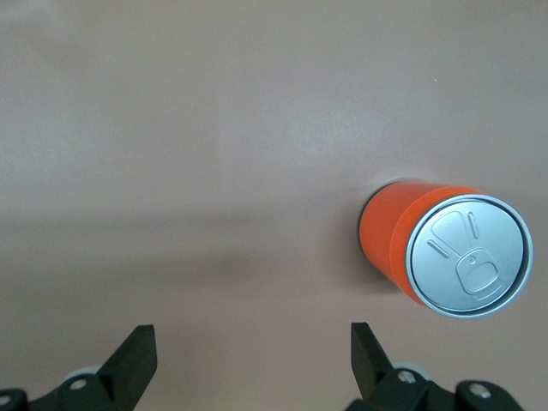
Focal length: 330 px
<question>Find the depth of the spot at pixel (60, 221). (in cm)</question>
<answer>Roughly 62.5 cm.</answer>
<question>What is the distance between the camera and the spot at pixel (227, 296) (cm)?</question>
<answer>Roughly 64.3 cm.</answer>
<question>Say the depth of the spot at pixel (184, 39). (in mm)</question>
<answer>Roughly 588 mm from the viewpoint.</answer>
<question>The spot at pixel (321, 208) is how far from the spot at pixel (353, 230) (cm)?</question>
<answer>Roughly 7.6 cm.</answer>
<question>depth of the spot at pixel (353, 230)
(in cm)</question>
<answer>Looks like 62.9 cm.</answer>
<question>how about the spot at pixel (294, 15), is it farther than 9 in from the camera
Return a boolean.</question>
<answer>True</answer>
